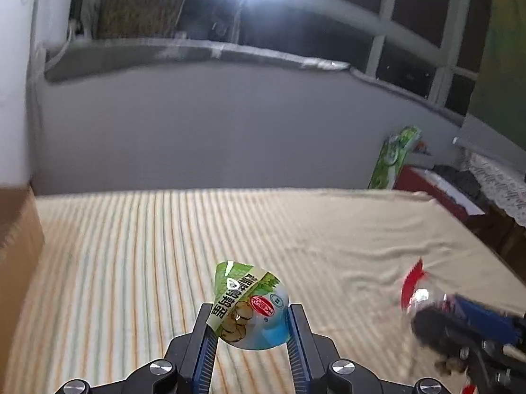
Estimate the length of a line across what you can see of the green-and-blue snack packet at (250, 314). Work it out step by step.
Real size ≈ 3.1 cm
Opposite edges: (247, 350), (255, 267)
Apparent size = √((255 − 247)² + (350 − 267)²) = 83 px
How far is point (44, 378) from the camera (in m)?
0.14
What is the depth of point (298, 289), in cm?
25.2
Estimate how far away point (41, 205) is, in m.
0.28
